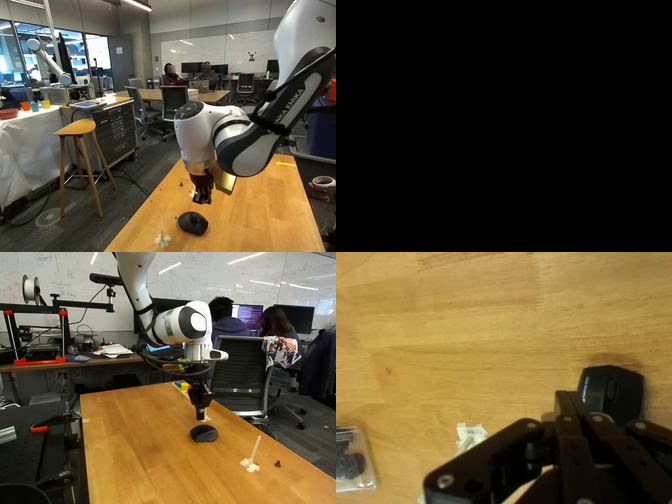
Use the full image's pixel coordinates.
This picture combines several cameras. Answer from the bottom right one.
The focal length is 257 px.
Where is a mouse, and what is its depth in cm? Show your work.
Position in the image: (626, 395)
Opposite edges: (578, 384), (645, 404)
Span in pixels = √((645 - 578)² + (404 - 384)²) = 70 px
Actual span ≈ 6.1 cm
Depth = focal length · actual span / span in pixels = 257 · 6.1 / 70 = 22.4 cm
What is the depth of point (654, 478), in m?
0.08
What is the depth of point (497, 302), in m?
0.27
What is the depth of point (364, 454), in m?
0.40
